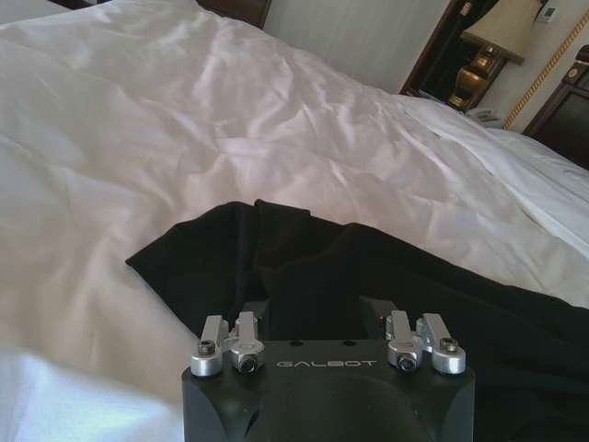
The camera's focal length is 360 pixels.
Q1. I need to know which of the spot at (350, 117) and the spot at (445, 196) is farther from the camera.
A1. I think the spot at (350, 117).

Q2. I need to know which of the spot at (397, 22) and the spot at (245, 25) is farther from the camera.
A2. I think the spot at (397, 22).

Q3. I need to know which of the spot at (271, 163) and the spot at (327, 42) is farther from the camera.
A3. I think the spot at (327, 42).

Q4. The spot at (213, 111) — depth? In centimeters, please. A rough figure will do.
A4. Approximately 57 centimetres.

Q5. What's the straight distance from the spot at (350, 117) over to the spot at (245, 25)? In centimeters, please. A rough figure will do.
A5. It's about 81 centimetres.

